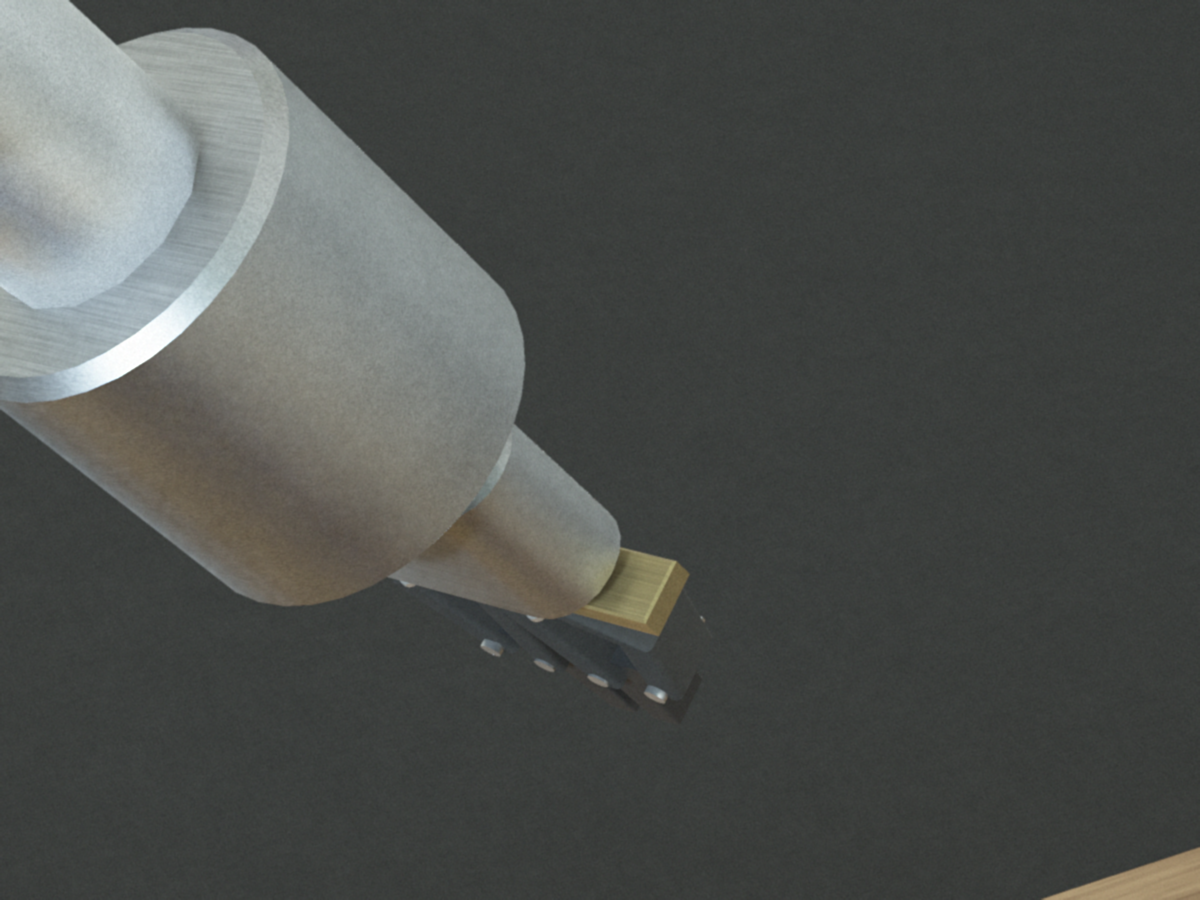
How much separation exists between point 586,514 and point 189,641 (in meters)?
2.21

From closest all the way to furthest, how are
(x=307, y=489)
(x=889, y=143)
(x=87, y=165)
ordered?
(x=87, y=165) < (x=307, y=489) < (x=889, y=143)

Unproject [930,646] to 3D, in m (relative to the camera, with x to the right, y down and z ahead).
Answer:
(0.272, 0.162, 2.759)

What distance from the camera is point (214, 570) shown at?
59.5cm

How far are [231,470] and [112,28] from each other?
11.315 feet

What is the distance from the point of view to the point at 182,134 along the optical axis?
1.793 feet

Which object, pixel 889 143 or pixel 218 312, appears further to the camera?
pixel 889 143

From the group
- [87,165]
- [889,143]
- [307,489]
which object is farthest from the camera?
[889,143]

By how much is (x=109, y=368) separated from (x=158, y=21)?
3.47 metres

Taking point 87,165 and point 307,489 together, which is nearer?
point 87,165

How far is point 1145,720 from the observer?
266.1cm

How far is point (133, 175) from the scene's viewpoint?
535mm

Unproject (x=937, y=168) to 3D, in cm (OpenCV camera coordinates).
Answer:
(35.8, -29.9, 355.2)

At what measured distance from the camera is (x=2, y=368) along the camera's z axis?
54.8 cm

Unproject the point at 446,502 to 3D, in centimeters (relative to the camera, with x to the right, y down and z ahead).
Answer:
(-2.7, 0.9, 58.1)

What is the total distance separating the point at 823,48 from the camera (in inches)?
150.98

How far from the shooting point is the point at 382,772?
2.62 metres

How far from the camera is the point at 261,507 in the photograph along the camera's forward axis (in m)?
0.57

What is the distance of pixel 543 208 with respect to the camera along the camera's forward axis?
137.35 inches

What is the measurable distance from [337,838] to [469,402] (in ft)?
6.56

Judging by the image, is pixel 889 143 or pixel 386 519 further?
pixel 889 143

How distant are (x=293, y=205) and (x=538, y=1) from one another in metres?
3.47

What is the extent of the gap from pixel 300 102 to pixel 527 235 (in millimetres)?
2884
